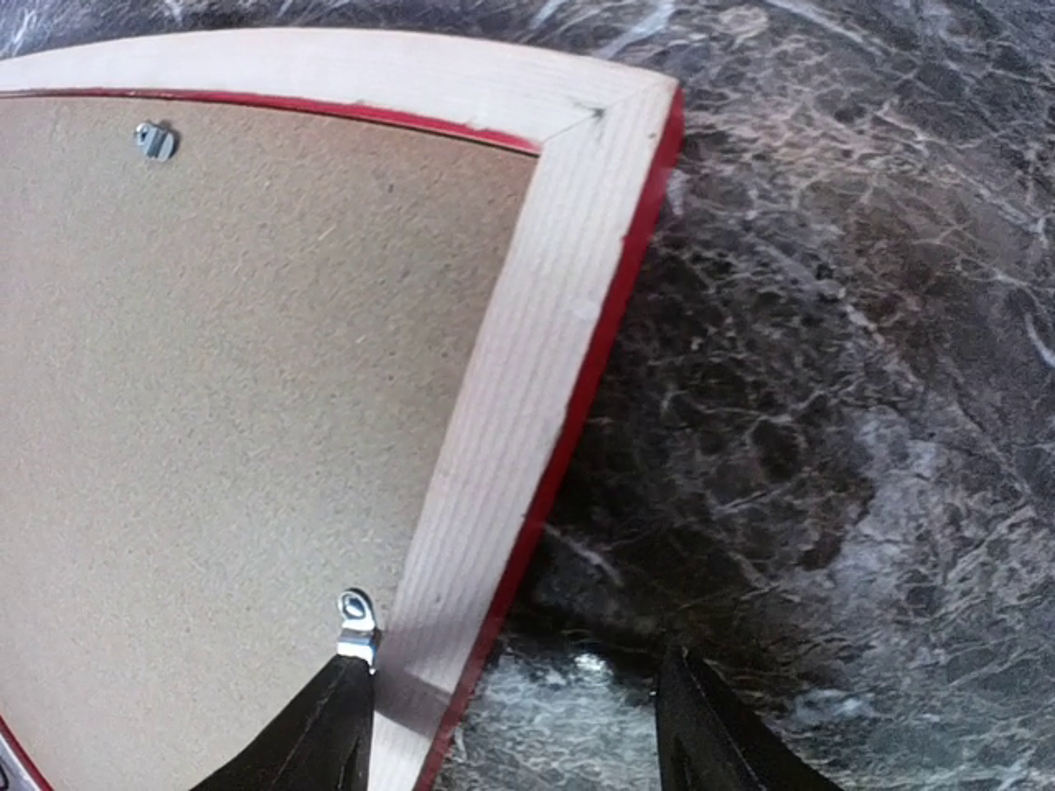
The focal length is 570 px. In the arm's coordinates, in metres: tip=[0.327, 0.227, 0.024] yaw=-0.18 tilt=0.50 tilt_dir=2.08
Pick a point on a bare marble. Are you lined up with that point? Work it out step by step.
Bare marble: pixel (808, 493)
Spot straight below the gripper: (535, 651)
Gap right in the picture: about 0.049 m
Gap up in the picture: about 0.035 m
Picture right, in the arm's axes = (cos(yaw), sin(yaw)) = (cos(-0.18), sin(-0.18)) = (0.984, -0.179)
Picture up, in the arm's axes = (-sin(yaw), cos(yaw)) = (0.179, 0.984)
Move = gap right * picture right + gap up * picture up = 0.049 * (0.984, -0.179) + 0.035 * (0.179, 0.984) = (0.054, 0.026) m
Goal = tip + move = (0.327, 0.227) + (0.054, 0.026) = (0.381, 0.253) m
Distance to move = sqrt(0.054^2 + 0.026^2) = 0.060 m
Lined up (within 0.02 m)? 0.060 >= 0.02, so no
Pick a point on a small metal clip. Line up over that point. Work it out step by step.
Small metal clip: pixel (360, 635)
Spot straight below the gripper: (535, 651)
Gap right in the picture: about -0.037 m
Gap up in the picture: about -0.001 m
Picture right, in the arm's axes = (cos(yaw), sin(yaw)) = (cos(-0.18), sin(-0.18)) = (0.984, -0.179)
Picture up, in the arm's axes = (-sin(yaw), cos(yaw)) = (0.179, 0.984)
Move = gap right * picture right + gap up * picture up = -0.037 * (0.984, -0.179) + (-0.001) * (0.179, 0.984) = (-0.037, 0.006) m
Goal = tip + move = (0.327, 0.227) + (-0.037, 0.006) = (0.290, 0.233) m
Distance to move = sqrt((-0.037)^2 + 0.006^2) = 0.037 m
Lined up already (within 0.02 m)? 0.037 >= 0.02, so no
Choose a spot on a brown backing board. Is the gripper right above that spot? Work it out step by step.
Brown backing board: pixel (239, 320)
Spot straight below the gripper: (535, 651)
Gap right in the picture: about -0.069 m
Gap up in the picture: about 0.069 m
Picture right, in the arm's axes = (cos(yaw), sin(yaw)) = (cos(-0.18), sin(-0.18)) = (0.984, -0.179)
Picture up, in the arm's axes = (-sin(yaw), cos(yaw)) = (0.179, 0.984)
Move = gap right * picture right + gap up * picture up = -0.069 * (0.984, -0.179) + 0.069 * (0.179, 0.984) = (-0.056, 0.080) m
Goal = tip + move = (0.327, 0.227) + (-0.056, 0.080) = (0.271, 0.307) m
Distance to move = sqrt((-0.056)^2 + 0.080^2) = 0.098 m
Lined up (within 0.02 m)? 0.098 >= 0.02, so no
